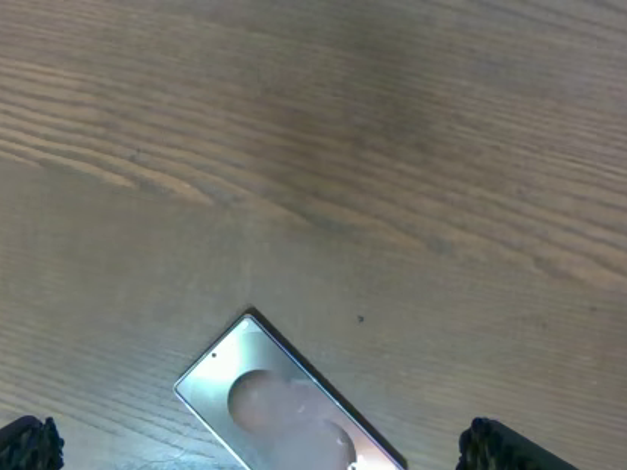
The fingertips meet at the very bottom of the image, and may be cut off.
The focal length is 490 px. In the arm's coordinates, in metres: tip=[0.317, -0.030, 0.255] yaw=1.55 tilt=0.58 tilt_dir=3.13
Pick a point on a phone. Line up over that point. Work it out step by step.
Phone: at (255, 393)
Going straight down, the gripper lands at: (260, 367)
Error right in the picture ≈ -0.004 m
Error up in the picture ≈ -0.019 m
Picture right, in the arm's axes = (cos(yaw), sin(yaw)) = (cos(1.55), sin(1.55)) = (0.021, 1.000)
Picture up, in the arm's axes = (-sin(yaw), cos(yaw)) = (-1.000, 0.021)
Move = error right × picture right + error up × picture up = -0.004 × (0.021, 1.000) + (-0.019) × (-1.000, 0.021) = (0.019, -0.004) m
Goal = tip + move = (0.317, -0.030) + (0.019, -0.004) = (0.336, -0.034) m
Length of the move = √(0.019² + (-0.004)²) = 0.019 m
Lined up already (within 0.02 m)? 0.019 < 0.02, so yes
